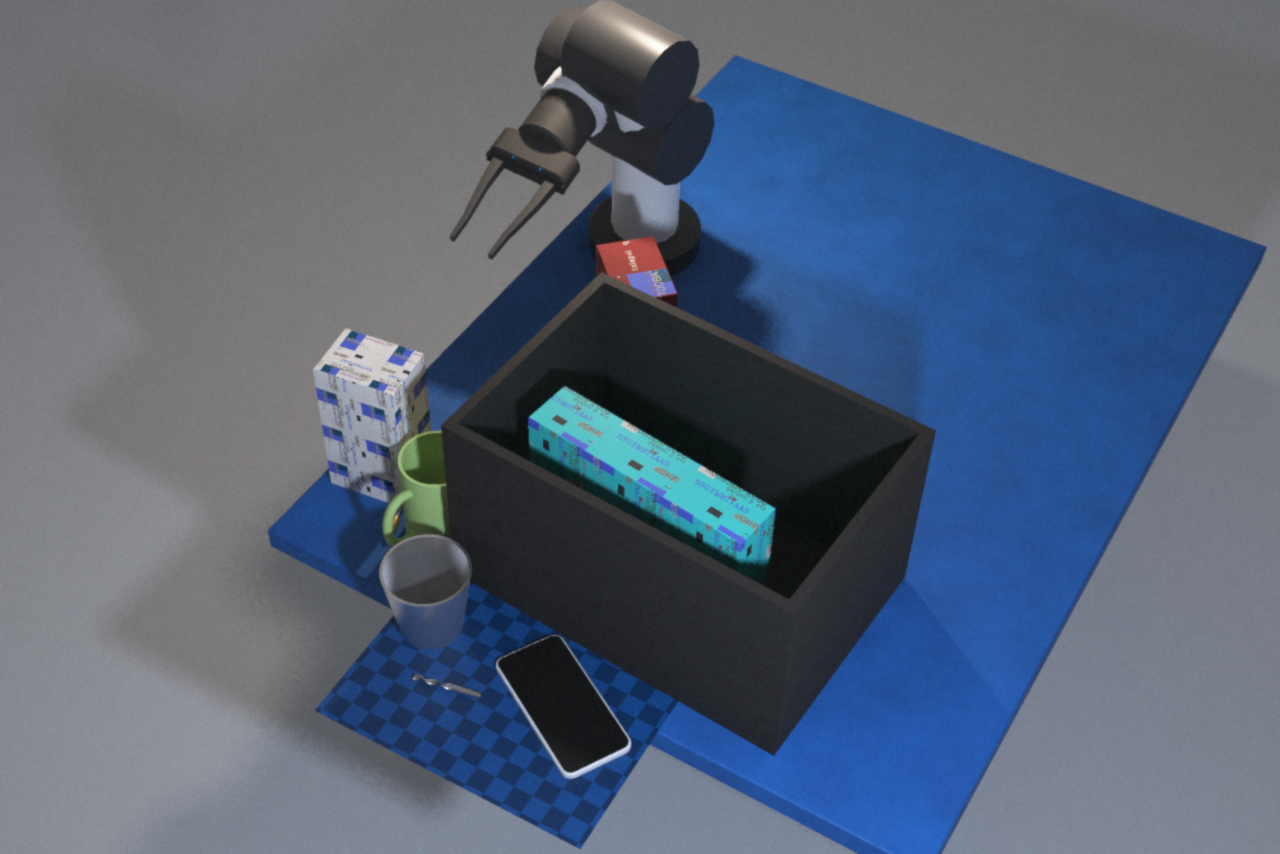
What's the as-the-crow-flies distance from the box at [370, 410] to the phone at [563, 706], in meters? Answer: 0.35m
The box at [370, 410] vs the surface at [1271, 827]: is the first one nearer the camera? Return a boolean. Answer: true
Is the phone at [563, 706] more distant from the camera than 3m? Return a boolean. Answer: false
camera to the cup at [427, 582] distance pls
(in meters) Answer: 1.73m
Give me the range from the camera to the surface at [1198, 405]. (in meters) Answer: 2.86m
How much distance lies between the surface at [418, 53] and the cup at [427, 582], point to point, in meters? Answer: 1.98m
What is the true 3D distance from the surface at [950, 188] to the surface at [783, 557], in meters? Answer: 0.66m
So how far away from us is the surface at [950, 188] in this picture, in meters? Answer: 2.22m
